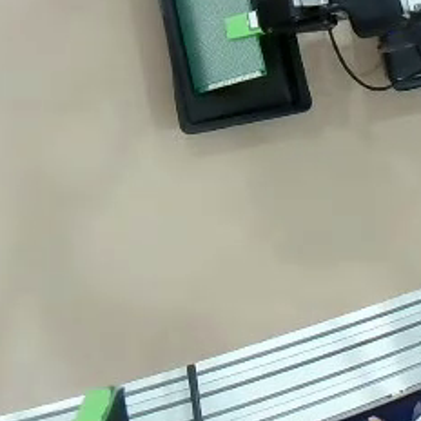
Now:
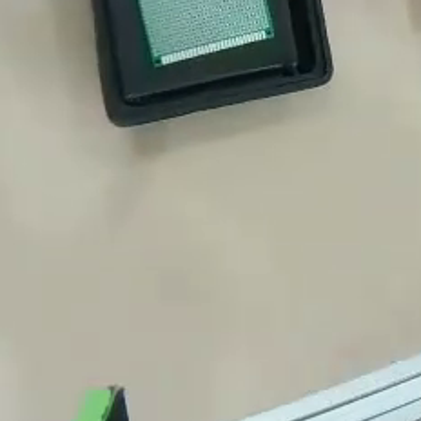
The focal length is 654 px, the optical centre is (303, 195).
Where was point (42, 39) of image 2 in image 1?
[137, 83]
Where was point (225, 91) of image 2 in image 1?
[248, 113]
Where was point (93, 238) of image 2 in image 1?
[166, 207]
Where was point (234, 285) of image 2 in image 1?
[255, 242]
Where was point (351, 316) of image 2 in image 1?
[333, 269]
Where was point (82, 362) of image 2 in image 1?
[154, 291]
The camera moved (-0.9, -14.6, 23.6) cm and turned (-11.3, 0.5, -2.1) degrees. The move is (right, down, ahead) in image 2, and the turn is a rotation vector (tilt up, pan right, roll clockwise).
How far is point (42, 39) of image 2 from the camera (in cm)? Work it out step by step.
In image 1: (137, 83)
Lens distortion: too large to triangulate
Estimated depth ≈ 36.1 cm
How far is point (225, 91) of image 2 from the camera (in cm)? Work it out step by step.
In image 1: (248, 113)
Lens distortion: small
With the camera's turn undone = (248, 113) rotated by (11.3, -0.5, 2.1) degrees = (245, -25)
Parallax in y = -25 − 91 = -116 px
Pixels from centre = -25 − 195 = -220 px
Depth = (focal length × move down − pixels from centre × move ahead) / parallax = (654 × (-14.6) − (-220) × 23.6) / (-116) = (-9548.4 − (-5192)) / (-116) = -4356.4 / (-116) = 37.6 cm
